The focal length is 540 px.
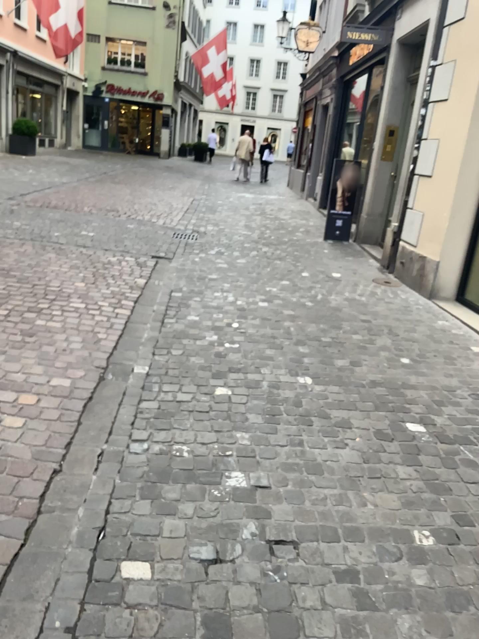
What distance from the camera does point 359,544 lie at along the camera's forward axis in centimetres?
197

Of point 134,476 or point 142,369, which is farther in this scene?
point 142,369

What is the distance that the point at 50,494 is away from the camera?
2.08 meters

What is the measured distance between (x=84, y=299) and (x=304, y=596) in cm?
308

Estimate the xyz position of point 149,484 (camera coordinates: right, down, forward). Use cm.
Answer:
(-36, 70, 219)

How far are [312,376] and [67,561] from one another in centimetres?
197

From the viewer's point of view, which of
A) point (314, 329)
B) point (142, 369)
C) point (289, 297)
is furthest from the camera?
point (289, 297)

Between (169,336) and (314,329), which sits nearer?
(169,336)

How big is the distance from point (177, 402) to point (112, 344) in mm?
849

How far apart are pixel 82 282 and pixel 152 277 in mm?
645

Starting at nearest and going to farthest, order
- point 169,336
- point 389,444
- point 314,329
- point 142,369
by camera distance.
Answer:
point 389,444, point 142,369, point 169,336, point 314,329

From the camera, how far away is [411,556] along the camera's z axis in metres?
1.93

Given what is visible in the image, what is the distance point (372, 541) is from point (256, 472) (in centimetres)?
57

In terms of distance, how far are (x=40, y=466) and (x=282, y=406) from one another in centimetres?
131

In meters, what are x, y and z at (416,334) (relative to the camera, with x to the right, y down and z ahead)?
(1.49, 0.18, 4.49)

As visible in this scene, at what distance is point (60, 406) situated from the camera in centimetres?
271

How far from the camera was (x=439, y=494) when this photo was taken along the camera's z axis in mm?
2311

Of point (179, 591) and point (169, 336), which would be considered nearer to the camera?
point (179, 591)

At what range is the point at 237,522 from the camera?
202cm

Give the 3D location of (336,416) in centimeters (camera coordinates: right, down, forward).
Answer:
(54, 57, 292)

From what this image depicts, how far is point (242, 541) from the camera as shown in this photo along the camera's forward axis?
1915 mm

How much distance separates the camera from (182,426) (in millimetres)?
2674

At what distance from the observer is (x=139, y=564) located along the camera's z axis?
70.0 inches
